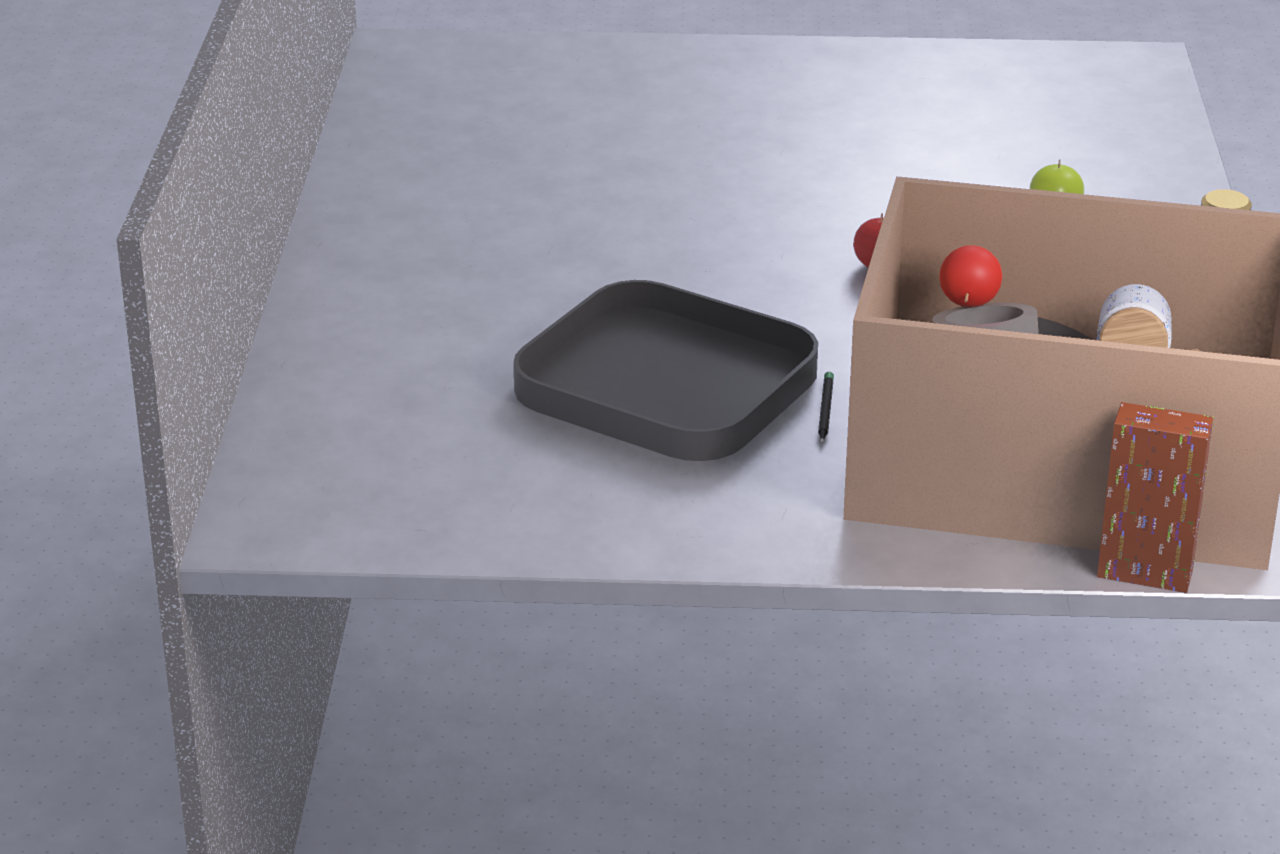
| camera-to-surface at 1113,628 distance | 3.60 m |
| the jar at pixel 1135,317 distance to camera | 2.49 m |
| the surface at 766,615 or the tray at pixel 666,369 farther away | the surface at 766,615 |
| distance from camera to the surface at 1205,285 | 2.69 m |
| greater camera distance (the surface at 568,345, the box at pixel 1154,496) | the surface at 568,345 |
